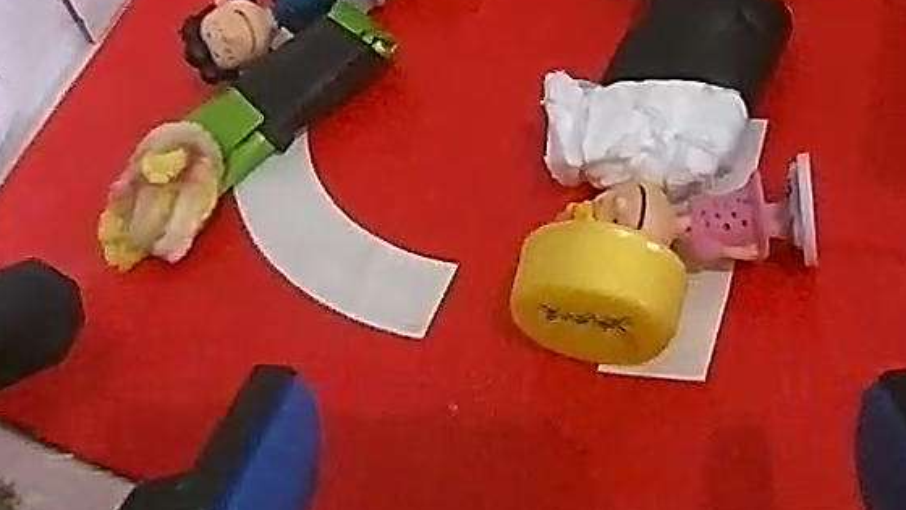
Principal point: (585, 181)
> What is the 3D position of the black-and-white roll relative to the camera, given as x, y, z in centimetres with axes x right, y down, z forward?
2.1, -1.2, 20.0
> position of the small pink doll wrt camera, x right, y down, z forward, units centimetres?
2.5, 1.6, 18.1
